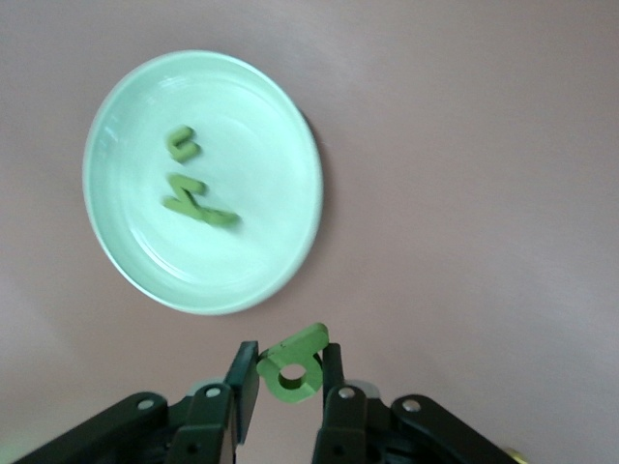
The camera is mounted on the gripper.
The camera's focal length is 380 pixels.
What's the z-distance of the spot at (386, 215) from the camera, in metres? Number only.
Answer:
0.285
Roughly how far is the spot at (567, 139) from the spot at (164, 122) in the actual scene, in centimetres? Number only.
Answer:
30.0
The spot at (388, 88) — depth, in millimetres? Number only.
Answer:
272
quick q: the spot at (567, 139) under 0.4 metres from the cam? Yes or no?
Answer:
Yes.
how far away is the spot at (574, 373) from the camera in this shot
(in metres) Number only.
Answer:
0.271
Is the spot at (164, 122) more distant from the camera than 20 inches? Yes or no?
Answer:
No.
